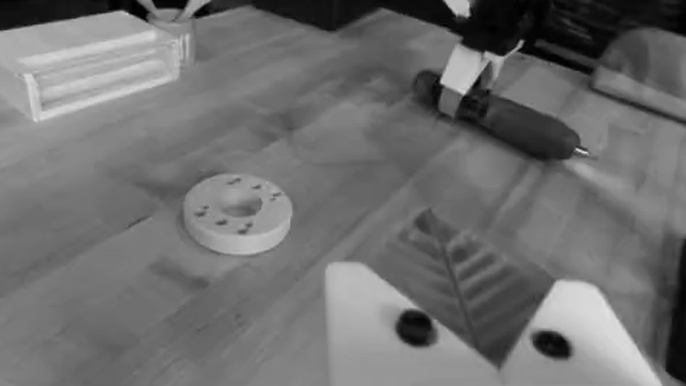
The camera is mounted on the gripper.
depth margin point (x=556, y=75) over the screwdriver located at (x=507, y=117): 24.0 cm
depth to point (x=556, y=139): 61.3 cm
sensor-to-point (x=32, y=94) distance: 50.1 cm
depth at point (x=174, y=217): 43.2 cm
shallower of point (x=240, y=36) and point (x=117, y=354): point (x=117, y=354)
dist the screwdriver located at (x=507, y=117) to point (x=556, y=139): 5.9 cm
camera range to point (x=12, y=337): 31.2 cm
